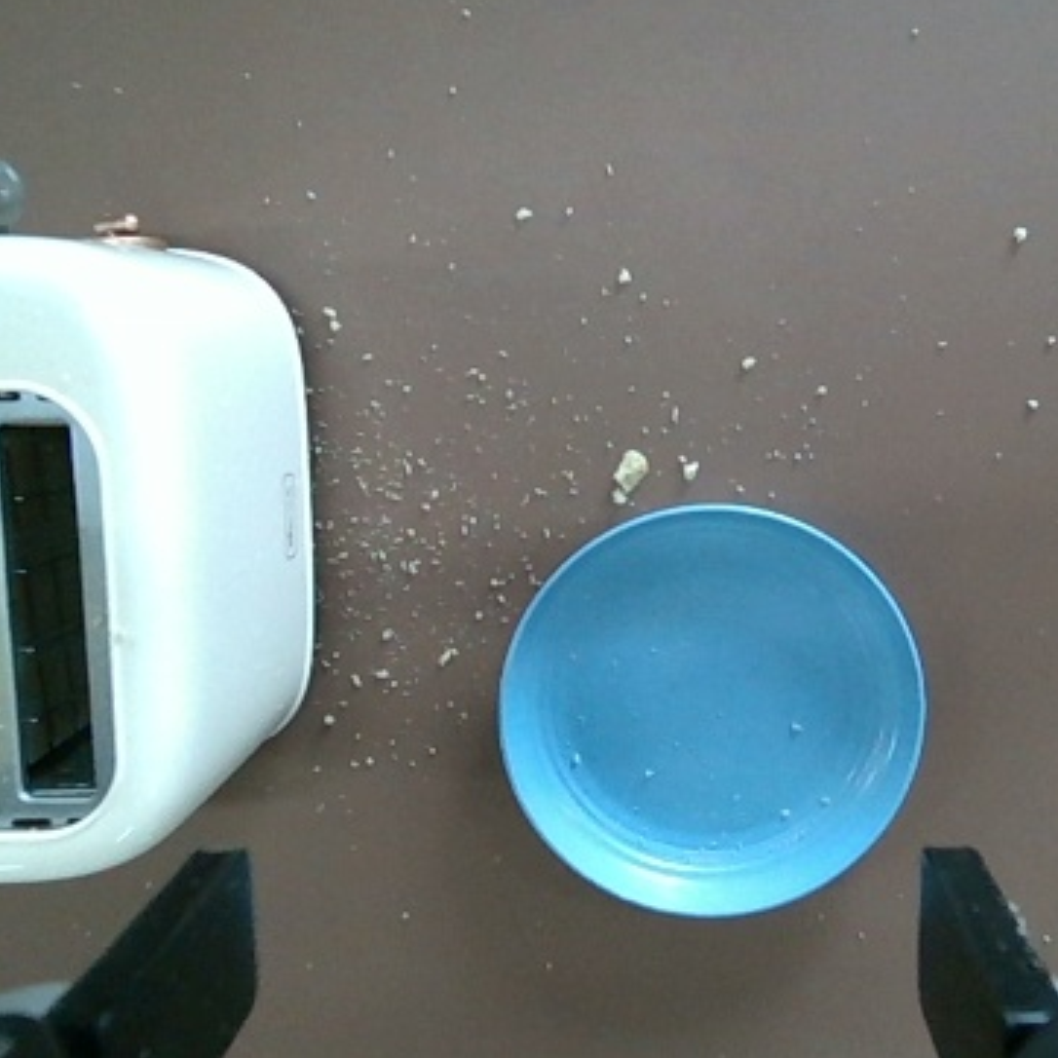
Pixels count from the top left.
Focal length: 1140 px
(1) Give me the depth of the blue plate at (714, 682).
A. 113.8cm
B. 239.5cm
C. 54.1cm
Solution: C.
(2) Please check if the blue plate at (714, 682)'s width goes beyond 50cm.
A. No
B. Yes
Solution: A.
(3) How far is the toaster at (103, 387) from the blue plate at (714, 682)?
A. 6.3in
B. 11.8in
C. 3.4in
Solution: B.
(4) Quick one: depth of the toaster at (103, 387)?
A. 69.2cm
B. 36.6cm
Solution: B.
